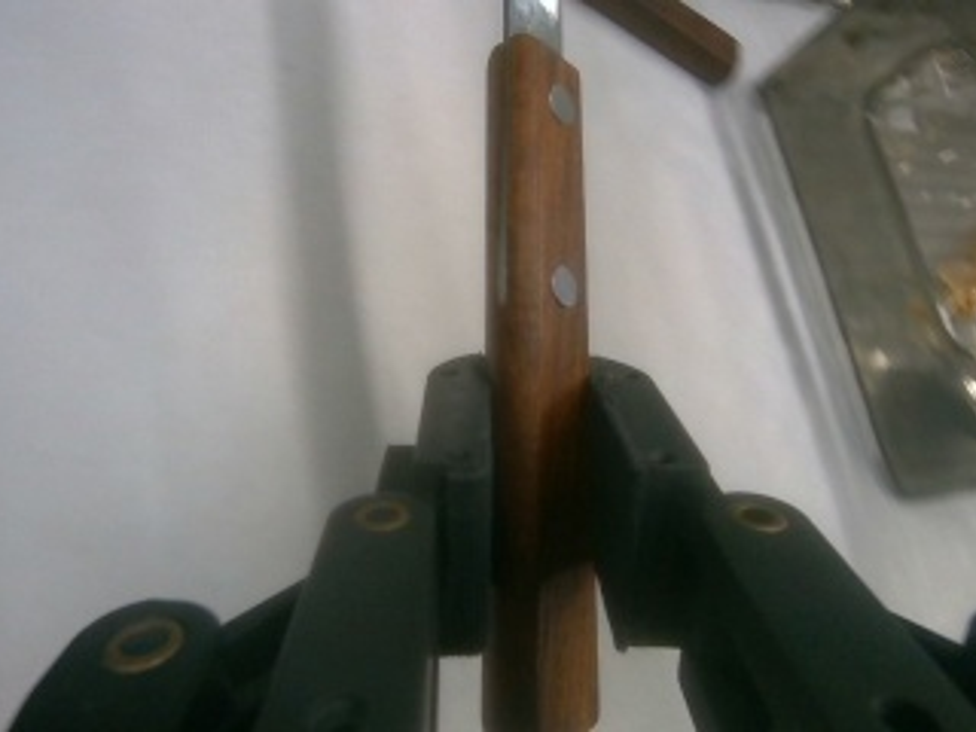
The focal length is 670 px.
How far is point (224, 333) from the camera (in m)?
0.129
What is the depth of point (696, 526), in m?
0.069
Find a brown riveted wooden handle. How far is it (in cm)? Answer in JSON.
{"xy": [541, 660], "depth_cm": 7.9}
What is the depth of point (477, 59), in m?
0.179
